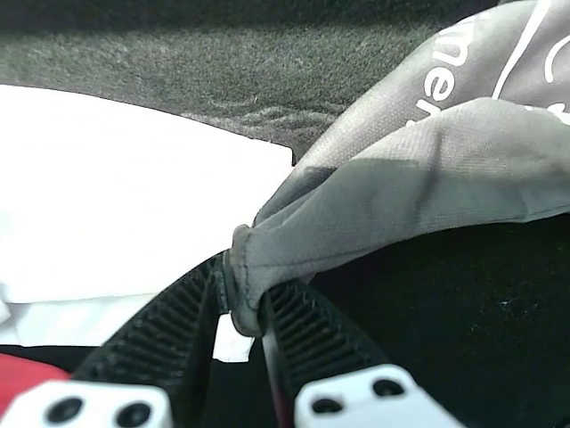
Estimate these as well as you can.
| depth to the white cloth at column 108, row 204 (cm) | 20.1 |
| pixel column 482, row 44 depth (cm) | 15.3 |
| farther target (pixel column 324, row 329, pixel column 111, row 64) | pixel column 111, row 64 |
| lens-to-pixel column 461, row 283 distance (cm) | 23.2 |
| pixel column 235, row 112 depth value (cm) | 19.1 |
